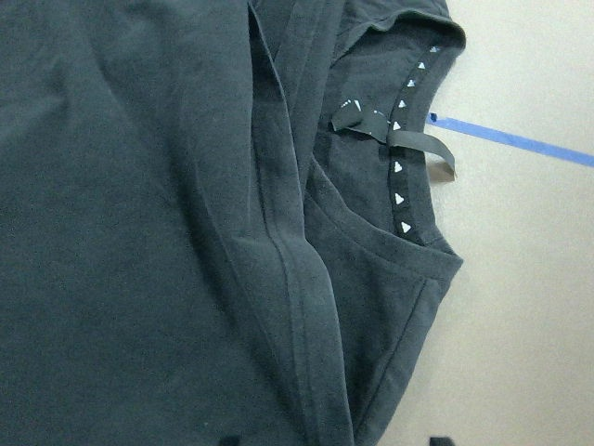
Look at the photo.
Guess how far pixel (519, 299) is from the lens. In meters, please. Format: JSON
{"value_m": 0.248}

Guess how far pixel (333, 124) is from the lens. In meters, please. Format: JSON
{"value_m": 0.275}

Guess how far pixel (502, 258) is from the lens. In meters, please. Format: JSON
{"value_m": 0.258}

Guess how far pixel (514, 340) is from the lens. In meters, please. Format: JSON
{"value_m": 0.237}

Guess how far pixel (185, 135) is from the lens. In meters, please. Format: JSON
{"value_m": 0.235}

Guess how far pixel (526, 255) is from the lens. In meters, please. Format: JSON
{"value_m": 0.260}

